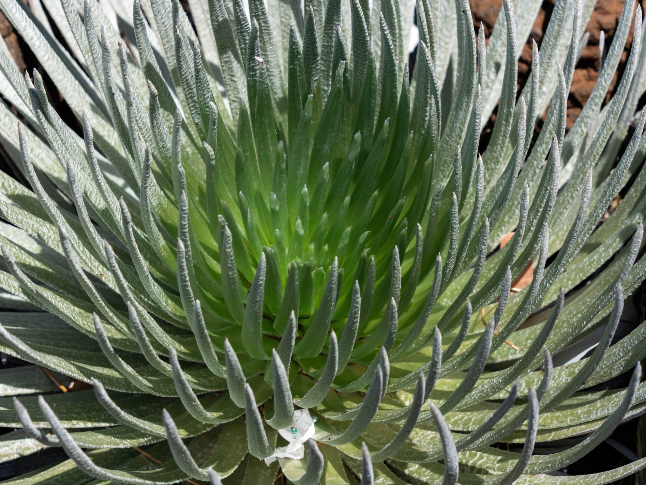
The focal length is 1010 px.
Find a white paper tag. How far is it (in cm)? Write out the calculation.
Position in the image: (295, 436)
Endpoints: (269, 465), (308, 410)
Span in the image = √((308 − 269)² + (465 − 410)²) = 67 px
Actual span ≈ 3.6 cm
Distance = focal length × actual span / span in the image = 1010 × 3.6 / 67 = 54.3 cm
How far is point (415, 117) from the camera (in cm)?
61.2
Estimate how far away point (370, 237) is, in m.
0.608
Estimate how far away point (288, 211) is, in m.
0.618
